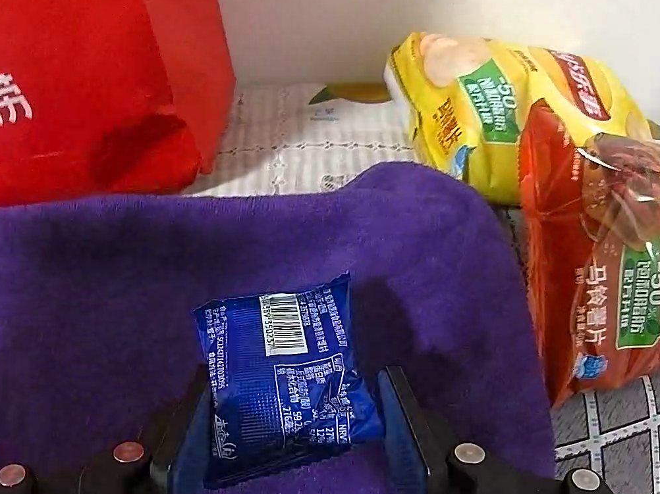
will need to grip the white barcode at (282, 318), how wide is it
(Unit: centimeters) 1.2
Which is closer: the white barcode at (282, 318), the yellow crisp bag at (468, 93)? white barcode
